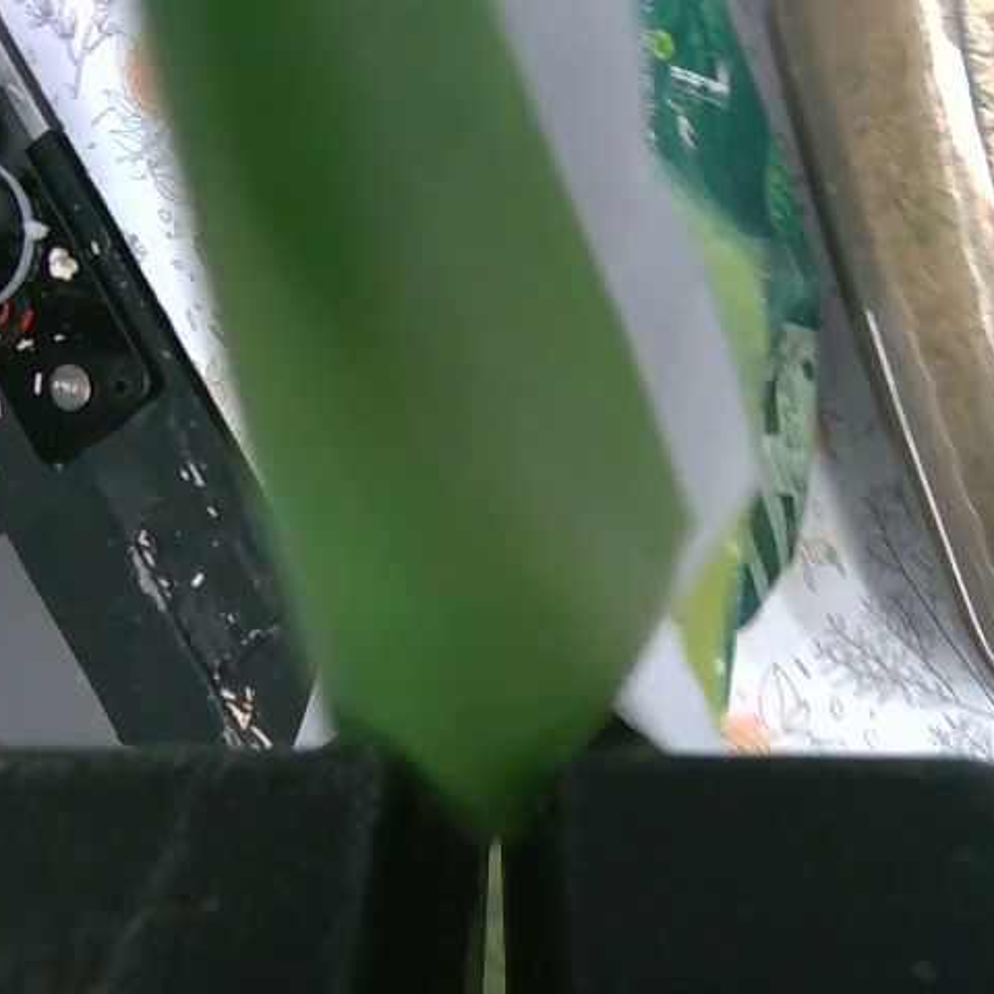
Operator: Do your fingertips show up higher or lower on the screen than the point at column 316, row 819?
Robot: higher
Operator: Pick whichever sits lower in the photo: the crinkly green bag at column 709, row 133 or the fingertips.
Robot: the fingertips
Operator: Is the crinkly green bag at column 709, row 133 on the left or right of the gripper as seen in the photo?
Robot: right
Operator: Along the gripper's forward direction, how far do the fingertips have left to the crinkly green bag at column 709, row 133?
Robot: 12.1 cm
